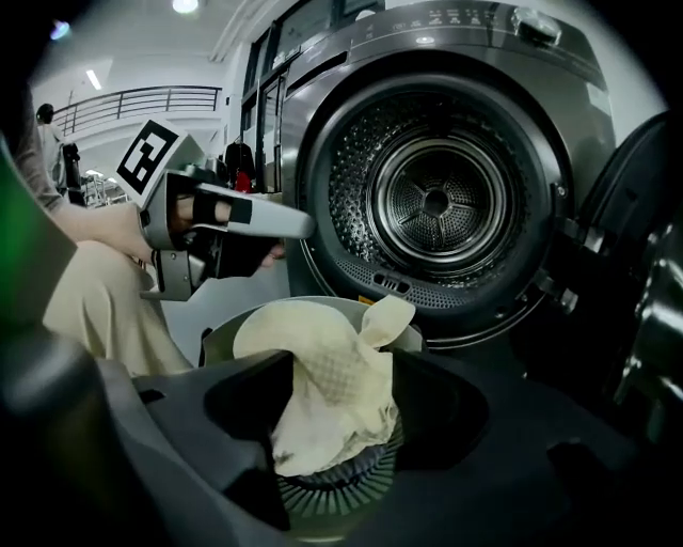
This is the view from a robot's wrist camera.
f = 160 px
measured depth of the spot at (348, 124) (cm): 22.6
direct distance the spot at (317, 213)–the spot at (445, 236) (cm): 52.2
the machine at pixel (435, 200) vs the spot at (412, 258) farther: spot at (412, 258)
